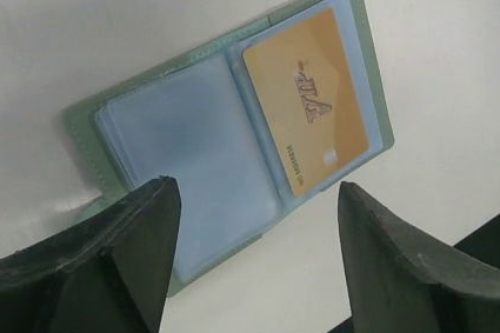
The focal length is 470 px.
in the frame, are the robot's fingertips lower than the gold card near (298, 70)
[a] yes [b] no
a
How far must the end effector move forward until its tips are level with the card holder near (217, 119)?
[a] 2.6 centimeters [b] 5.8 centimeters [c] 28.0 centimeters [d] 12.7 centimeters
b
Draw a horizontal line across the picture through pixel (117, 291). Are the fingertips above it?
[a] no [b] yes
b
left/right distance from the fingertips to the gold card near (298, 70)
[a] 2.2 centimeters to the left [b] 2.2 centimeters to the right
b
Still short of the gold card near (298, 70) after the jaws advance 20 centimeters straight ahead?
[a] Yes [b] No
b
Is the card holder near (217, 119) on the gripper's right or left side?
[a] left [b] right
a
